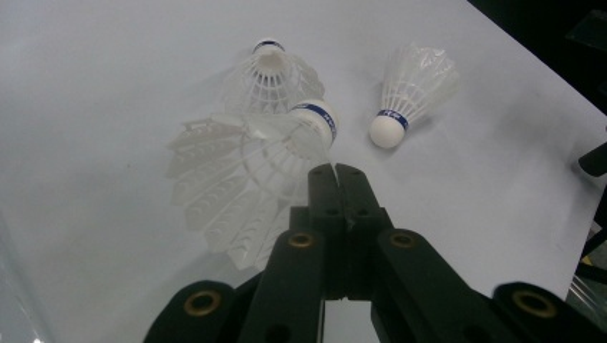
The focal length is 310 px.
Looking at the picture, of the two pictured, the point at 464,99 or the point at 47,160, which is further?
the point at 464,99

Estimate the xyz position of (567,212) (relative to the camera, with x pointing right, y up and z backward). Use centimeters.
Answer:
(24.3, -3.8, -28.2)

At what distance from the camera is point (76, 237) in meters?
0.147

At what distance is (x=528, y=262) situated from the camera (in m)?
0.237

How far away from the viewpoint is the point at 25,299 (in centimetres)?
13.0

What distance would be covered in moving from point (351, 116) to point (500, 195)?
14.6 centimetres

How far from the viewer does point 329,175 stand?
112 millimetres

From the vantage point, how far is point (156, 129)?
0.189m

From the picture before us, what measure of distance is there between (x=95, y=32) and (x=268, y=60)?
119 millimetres

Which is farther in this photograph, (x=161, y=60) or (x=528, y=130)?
(x=528, y=130)

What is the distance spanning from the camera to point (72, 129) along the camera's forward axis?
172mm

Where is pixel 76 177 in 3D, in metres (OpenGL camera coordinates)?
(-0.118, -0.004, -0.160)

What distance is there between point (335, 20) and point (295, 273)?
0.304 metres

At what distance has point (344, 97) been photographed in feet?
0.848

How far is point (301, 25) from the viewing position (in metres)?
0.288

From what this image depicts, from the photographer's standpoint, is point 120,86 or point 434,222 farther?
point 434,222

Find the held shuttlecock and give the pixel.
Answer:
[315, 123]

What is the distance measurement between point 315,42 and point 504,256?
9.30 inches
